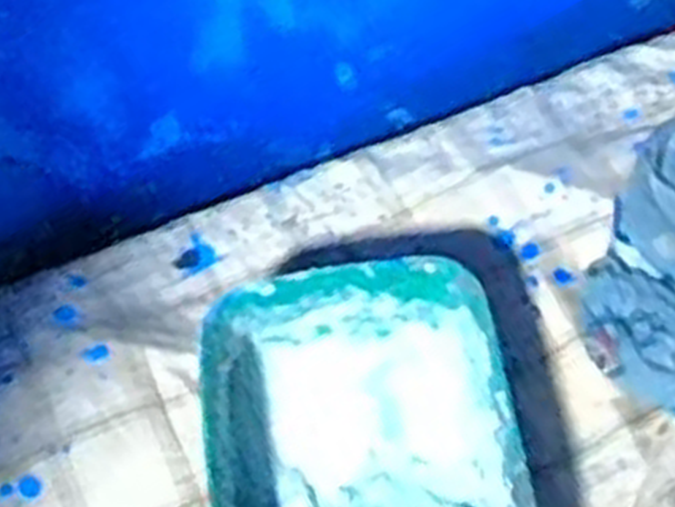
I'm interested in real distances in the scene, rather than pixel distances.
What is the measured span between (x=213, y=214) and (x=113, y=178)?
0.069m

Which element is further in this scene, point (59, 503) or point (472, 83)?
point (472, 83)

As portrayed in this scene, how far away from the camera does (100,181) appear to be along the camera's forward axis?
0.715 m

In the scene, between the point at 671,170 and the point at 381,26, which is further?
the point at 381,26

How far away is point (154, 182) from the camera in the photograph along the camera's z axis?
744mm

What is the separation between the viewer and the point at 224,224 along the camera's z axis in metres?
0.694

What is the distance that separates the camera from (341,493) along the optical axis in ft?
2.025

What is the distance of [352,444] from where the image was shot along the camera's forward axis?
24.60 inches

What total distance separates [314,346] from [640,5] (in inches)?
15.73

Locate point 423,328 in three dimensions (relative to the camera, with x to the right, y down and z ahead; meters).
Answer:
(0.045, 0.039, 0.635)

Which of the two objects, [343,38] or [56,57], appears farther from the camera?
[343,38]

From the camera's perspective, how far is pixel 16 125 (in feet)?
2.142

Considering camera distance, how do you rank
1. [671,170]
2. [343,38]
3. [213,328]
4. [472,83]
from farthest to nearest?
[472,83] → [343,38] → [671,170] → [213,328]

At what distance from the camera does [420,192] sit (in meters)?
0.694

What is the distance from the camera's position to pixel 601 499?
0.621 metres

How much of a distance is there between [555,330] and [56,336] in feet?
0.883

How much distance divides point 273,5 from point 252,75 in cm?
5.3

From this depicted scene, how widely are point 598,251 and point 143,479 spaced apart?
27.8 centimetres

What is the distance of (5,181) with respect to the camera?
676 mm

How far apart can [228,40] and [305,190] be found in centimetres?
9.8

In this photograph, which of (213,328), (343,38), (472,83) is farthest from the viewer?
(472,83)

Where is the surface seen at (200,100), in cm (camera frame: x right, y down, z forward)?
(-8.2, -9.2, 71.9)

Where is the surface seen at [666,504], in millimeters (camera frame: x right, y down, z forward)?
(162, 123, 600)
